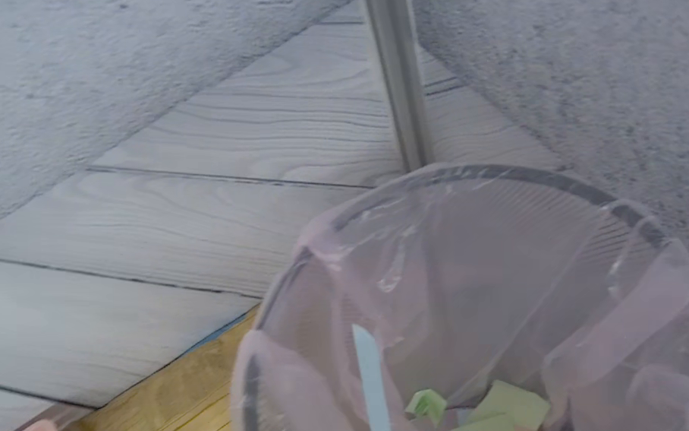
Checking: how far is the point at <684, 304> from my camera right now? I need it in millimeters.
254 millimeters
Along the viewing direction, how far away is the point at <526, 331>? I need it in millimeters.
359 millimeters
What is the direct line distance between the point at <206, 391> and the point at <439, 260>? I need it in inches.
12.8 inches
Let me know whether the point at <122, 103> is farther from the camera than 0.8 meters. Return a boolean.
false
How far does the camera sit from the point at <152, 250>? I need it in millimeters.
540 millimeters
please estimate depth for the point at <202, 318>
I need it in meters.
0.585 meters
